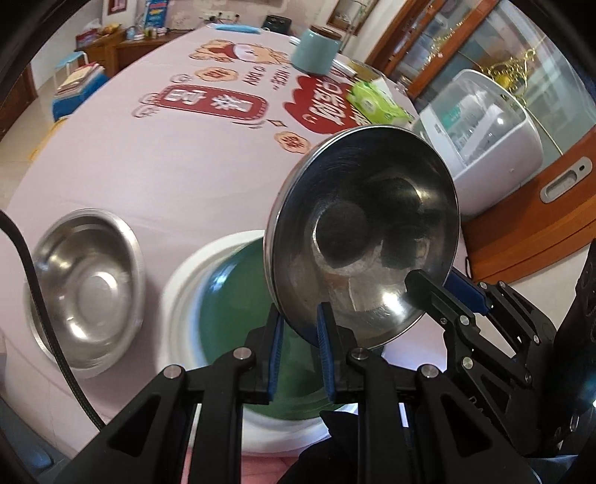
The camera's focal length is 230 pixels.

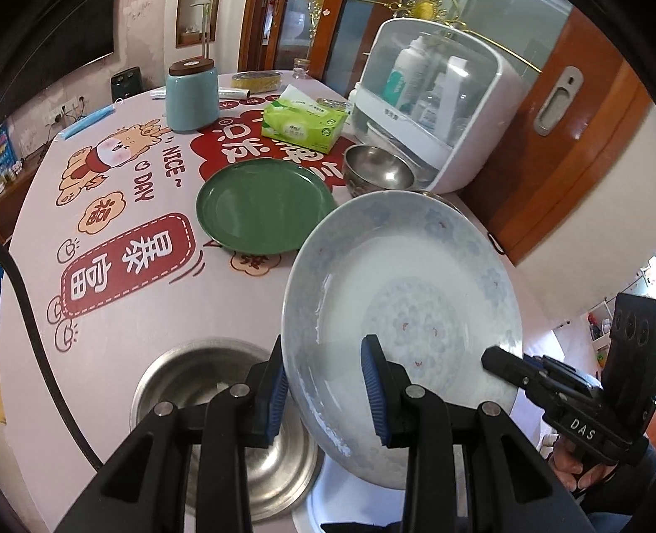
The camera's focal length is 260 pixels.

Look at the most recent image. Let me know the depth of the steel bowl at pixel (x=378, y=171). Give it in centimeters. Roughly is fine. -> Seen from the camera, the steel bowl at pixel (x=378, y=171) lies at a depth of 37 centimeters.
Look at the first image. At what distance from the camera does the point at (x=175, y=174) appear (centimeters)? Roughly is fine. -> The distance from the camera to the point at (x=175, y=174) is 25 centimeters.
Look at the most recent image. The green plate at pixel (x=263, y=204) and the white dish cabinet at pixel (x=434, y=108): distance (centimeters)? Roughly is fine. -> The actual distance between the green plate at pixel (x=263, y=204) and the white dish cabinet at pixel (x=434, y=108) is close to 29 centimeters.
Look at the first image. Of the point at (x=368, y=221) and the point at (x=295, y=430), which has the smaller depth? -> Of the point at (x=368, y=221) and the point at (x=295, y=430), nearest the camera position is the point at (x=368, y=221).
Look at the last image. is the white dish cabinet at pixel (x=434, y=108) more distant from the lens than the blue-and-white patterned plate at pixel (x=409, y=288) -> Yes.
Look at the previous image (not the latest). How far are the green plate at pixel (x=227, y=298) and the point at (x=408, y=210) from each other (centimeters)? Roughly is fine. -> The segment joining the green plate at pixel (x=227, y=298) and the point at (x=408, y=210) has a length of 16 centimeters.
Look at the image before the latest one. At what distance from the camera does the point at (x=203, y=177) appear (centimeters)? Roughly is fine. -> The range from the camera to the point at (x=203, y=177) is 26 centimeters.
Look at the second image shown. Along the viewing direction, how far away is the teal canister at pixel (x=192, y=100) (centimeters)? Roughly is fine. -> In camera coordinates, the teal canister at pixel (x=192, y=100) has a depth of 34 centimeters.
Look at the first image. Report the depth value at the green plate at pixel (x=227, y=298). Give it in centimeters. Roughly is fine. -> The green plate at pixel (x=227, y=298) sits 19 centimeters from the camera.
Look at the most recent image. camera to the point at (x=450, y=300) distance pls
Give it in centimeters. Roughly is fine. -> Seen from the camera, the point at (x=450, y=300) lies at a depth of 17 centimeters.
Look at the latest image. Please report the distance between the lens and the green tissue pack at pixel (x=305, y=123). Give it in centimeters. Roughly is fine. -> Looking through the camera, the green tissue pack at pixel (x=305, y=123) is about 38 centimeters away.
